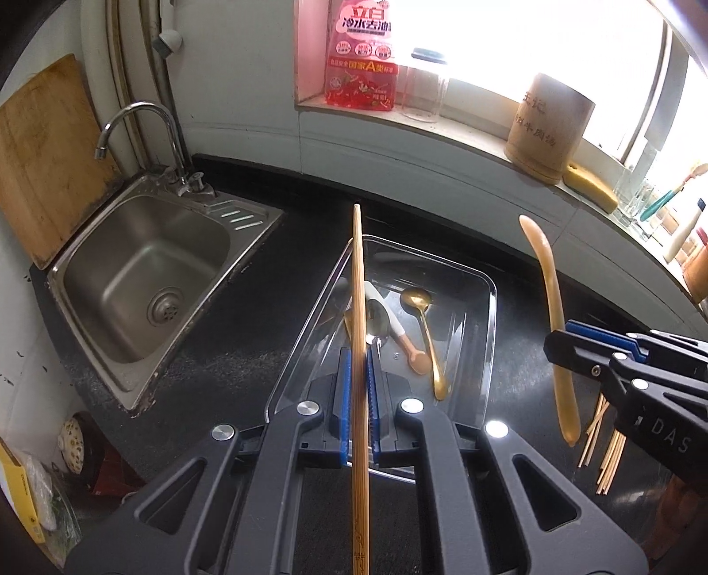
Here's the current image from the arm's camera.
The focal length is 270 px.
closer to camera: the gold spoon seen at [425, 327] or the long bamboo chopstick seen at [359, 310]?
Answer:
The long bamboo chopstick
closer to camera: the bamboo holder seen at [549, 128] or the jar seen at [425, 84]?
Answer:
The bamboo holder
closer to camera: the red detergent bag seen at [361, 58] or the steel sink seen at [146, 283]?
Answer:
The red detergent bag
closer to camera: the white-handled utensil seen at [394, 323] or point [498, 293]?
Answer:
The white-handled utensil seen at [394, 323]
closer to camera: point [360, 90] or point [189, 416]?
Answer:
Point [189, 416]
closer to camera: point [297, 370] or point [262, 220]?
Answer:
Point [297, 370]
